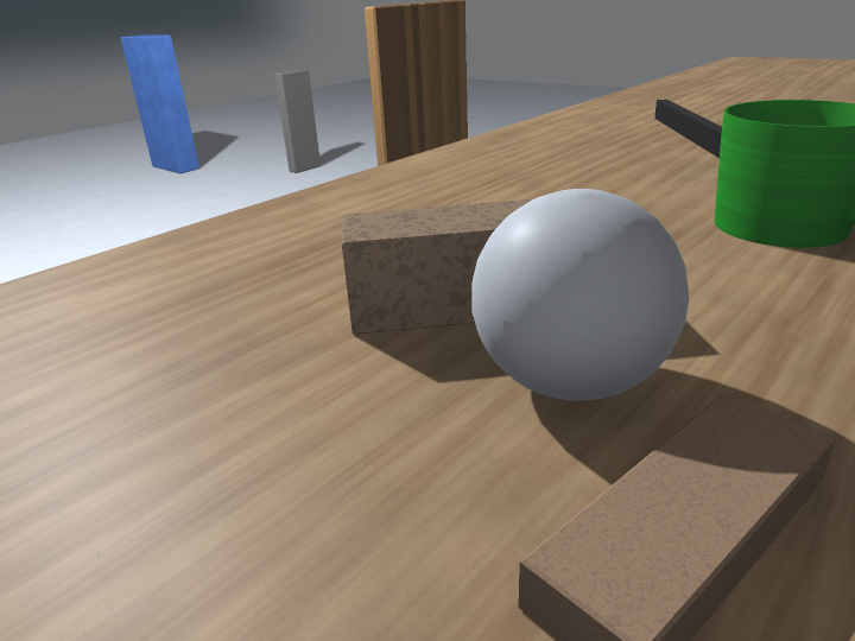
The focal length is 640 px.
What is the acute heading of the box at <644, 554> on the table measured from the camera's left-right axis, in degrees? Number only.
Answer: 41
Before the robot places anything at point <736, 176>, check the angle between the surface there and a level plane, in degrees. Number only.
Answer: 86
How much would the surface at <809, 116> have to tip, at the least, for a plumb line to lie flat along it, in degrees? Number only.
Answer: 3
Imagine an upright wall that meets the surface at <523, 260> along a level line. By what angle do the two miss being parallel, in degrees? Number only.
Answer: 40
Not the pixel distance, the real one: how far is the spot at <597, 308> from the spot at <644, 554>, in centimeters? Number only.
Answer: 6
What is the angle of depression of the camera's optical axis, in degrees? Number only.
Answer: 28
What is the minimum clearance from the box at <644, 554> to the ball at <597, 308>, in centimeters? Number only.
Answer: 2
